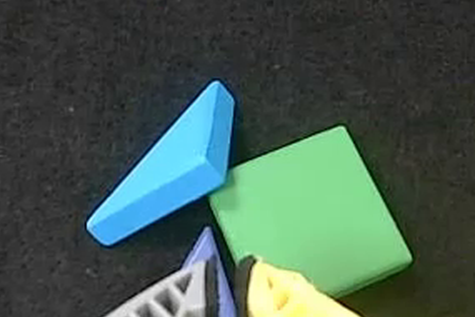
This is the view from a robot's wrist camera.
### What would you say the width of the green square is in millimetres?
35mm.

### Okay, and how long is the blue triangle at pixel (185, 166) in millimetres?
40mm.

